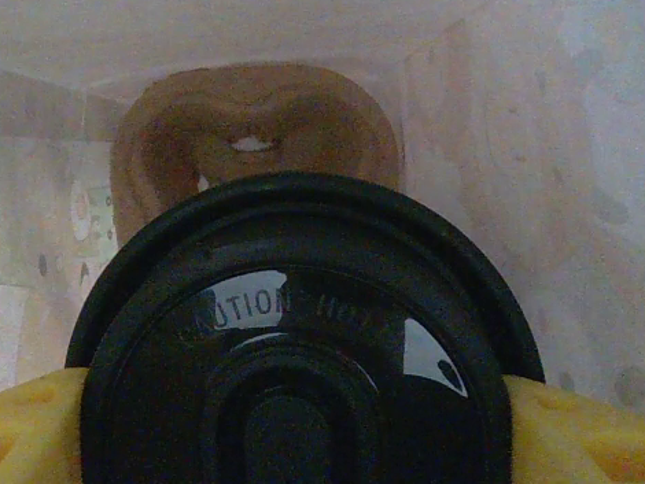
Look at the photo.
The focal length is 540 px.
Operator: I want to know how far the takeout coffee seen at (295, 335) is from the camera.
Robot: 0.083 metres
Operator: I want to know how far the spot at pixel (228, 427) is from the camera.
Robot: 0.083 metres
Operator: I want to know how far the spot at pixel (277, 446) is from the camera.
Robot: 0.083 metres
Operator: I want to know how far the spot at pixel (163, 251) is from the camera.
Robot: 0.096 metres
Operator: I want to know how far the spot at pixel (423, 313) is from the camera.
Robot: 0.083 metres
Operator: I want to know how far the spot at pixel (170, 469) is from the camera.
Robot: 0.083 metres
